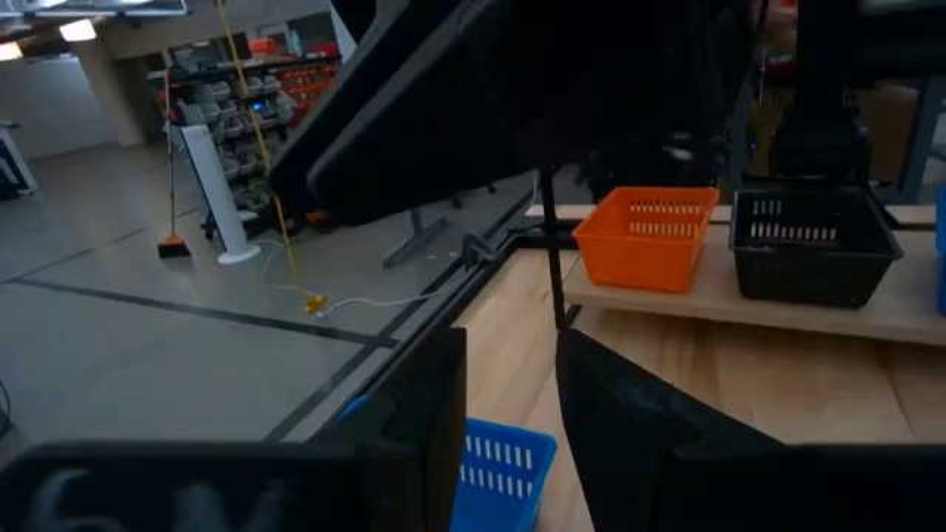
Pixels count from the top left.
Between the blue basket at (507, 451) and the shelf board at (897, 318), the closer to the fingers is the blue basket.
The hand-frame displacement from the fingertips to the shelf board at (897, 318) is 314 mm to the right, 104 mm down and 235 mm forward.
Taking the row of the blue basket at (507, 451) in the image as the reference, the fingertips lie above it.
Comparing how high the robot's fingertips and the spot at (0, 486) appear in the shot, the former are higher.
